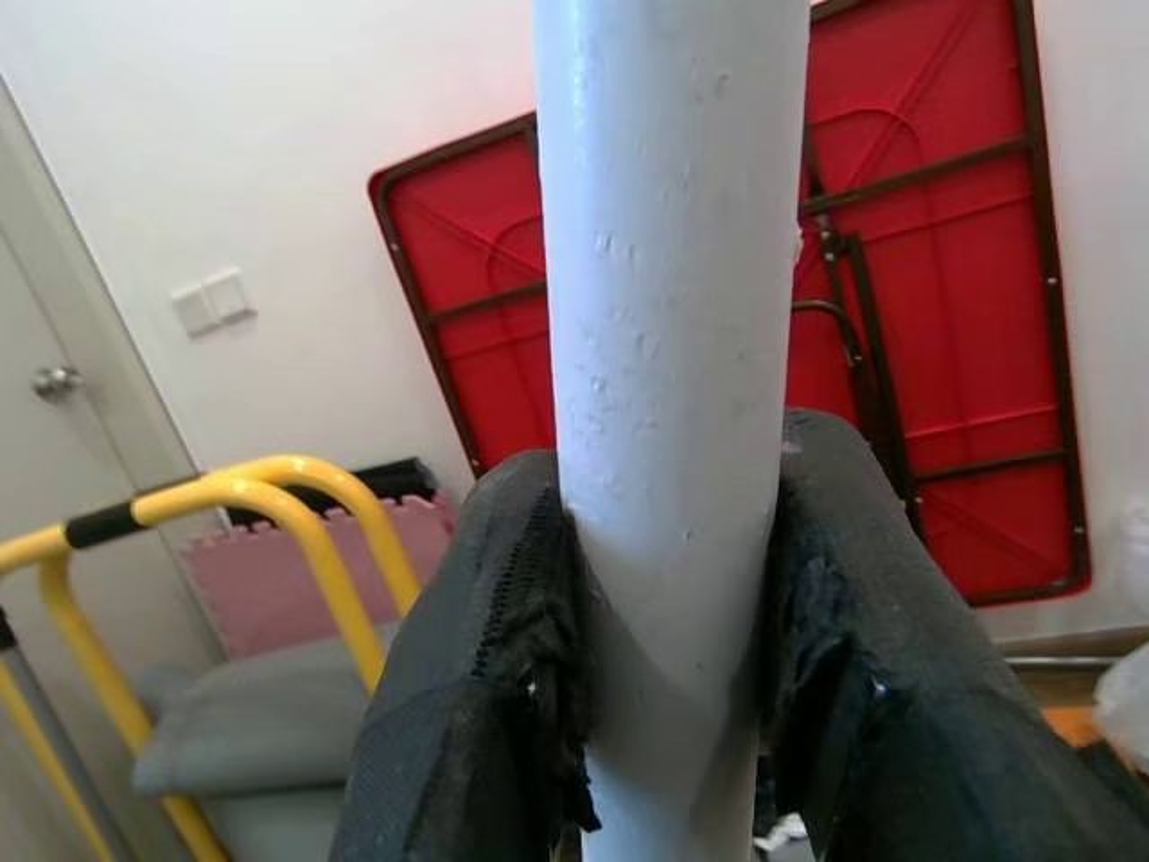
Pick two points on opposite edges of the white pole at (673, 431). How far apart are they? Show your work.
True size ~ 2.1 cm
Edge pixels: (559, 431), (780, 431)
Apparent size = 780 - 559 = 221 px
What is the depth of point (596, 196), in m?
0.06
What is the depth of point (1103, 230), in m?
0.88
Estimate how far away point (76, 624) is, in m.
1.02
